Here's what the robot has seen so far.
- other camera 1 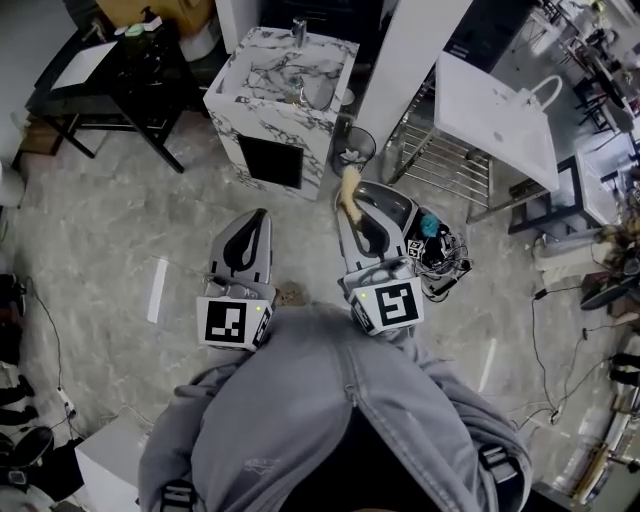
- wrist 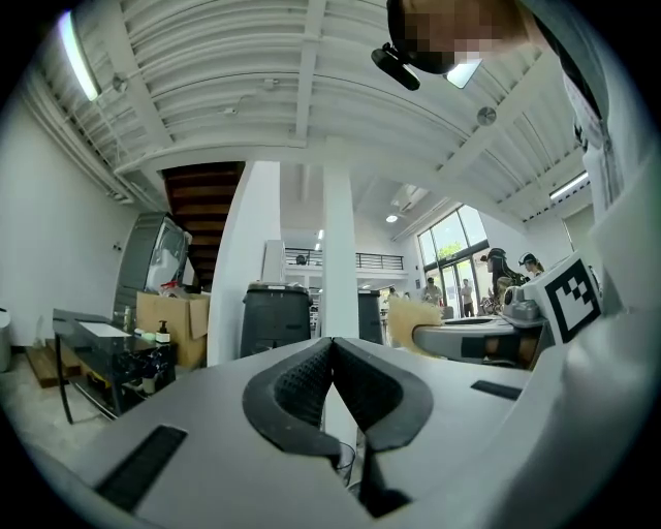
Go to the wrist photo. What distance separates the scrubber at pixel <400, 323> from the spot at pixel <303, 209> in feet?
16.2 feet
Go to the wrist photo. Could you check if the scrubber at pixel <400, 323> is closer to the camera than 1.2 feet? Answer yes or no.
Yes
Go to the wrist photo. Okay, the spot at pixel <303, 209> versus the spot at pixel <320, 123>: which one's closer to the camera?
The spot at pixel <320, 123>
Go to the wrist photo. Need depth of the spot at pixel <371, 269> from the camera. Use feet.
20.4 feet
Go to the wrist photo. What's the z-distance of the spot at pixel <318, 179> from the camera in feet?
12.1 feet
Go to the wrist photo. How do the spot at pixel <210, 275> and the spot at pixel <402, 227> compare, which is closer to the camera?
The spot at pixel <210, 275>
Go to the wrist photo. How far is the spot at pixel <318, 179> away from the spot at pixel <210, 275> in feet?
11.4 feet
